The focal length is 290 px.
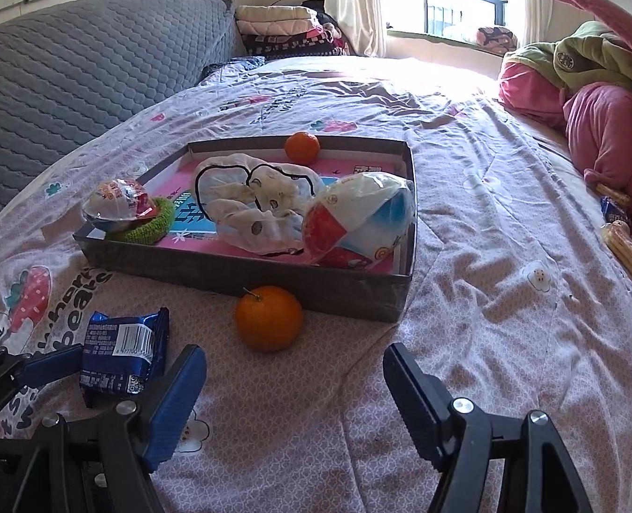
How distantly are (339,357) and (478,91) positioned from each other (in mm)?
874

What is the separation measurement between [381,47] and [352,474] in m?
2.78

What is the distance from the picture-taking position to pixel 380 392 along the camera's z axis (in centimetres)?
13.4

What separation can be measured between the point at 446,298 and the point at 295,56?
6.325ft

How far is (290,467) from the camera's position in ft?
0.36

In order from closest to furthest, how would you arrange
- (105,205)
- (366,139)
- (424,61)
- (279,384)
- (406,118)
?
(279,384), (105,205), (366,139), (406,118), (424,61)

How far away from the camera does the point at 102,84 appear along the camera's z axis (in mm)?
621

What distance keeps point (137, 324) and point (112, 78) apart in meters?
1.01

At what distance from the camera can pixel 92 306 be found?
180 mm

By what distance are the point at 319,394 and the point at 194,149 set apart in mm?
376

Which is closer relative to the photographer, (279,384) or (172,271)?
(279,384)

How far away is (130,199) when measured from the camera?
20.5 centimetres

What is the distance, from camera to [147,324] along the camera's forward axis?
0.15 metres

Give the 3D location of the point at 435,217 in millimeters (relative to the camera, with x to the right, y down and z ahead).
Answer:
(109, -36, 245)

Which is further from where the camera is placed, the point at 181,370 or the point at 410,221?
the point at 410,221

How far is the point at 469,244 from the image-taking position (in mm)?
216

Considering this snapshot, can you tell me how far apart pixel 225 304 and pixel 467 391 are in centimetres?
15.7

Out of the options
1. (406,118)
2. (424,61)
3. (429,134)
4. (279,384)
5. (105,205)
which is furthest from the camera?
(424,61)

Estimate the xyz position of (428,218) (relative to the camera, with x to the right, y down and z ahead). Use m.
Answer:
(0.102, -0.035, 0.247)

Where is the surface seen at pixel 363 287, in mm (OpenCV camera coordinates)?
(25, 16, 153)

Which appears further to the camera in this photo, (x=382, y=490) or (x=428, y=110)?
(x=428, y=110)

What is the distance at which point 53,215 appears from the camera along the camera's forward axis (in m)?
0.30

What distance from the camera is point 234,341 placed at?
0.527ft
